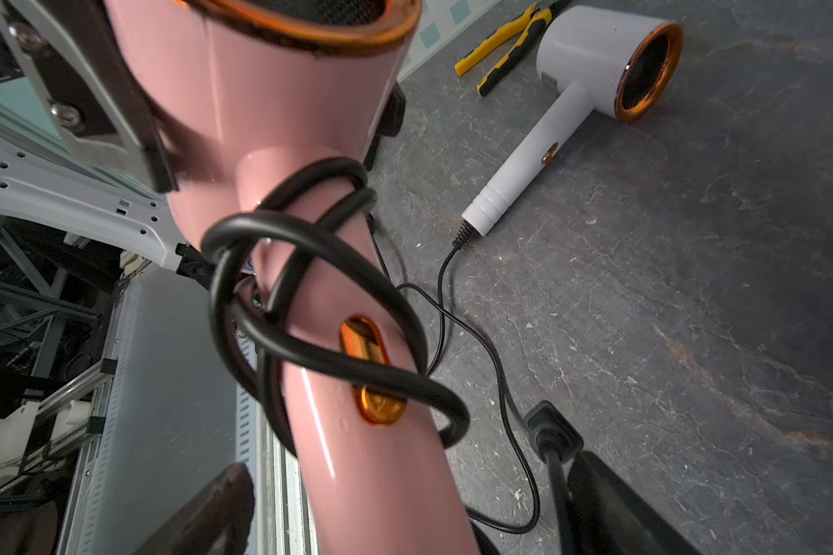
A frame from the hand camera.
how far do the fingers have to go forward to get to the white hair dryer 11.9 in
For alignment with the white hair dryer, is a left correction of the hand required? no
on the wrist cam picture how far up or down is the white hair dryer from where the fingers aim 5.2 in up
